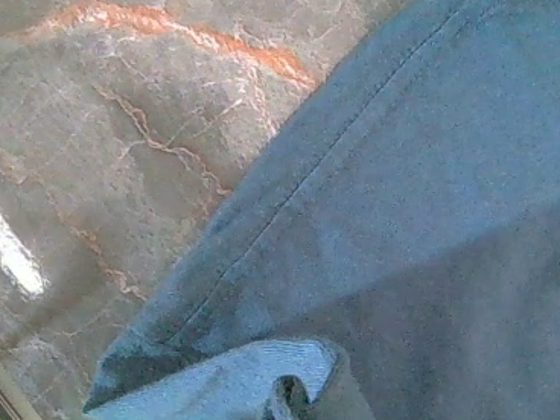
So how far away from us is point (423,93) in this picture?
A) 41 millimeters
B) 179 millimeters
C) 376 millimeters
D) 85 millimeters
B
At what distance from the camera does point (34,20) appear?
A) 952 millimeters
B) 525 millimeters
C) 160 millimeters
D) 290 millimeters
C
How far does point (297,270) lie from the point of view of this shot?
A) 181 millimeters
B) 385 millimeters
A
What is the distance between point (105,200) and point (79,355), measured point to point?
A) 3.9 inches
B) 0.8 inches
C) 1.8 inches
C
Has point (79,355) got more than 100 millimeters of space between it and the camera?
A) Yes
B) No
A
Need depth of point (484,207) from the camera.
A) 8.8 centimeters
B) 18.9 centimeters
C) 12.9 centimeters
B
